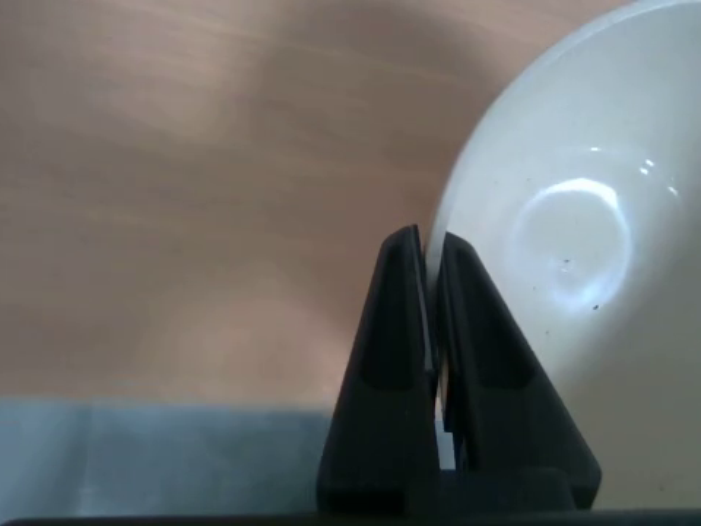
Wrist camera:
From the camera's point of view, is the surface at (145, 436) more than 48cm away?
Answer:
yes
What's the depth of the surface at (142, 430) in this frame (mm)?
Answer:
815mm
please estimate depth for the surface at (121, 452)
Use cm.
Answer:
80.5cm
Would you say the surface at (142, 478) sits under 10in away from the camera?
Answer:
no
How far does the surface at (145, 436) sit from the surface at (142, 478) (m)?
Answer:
0.068m
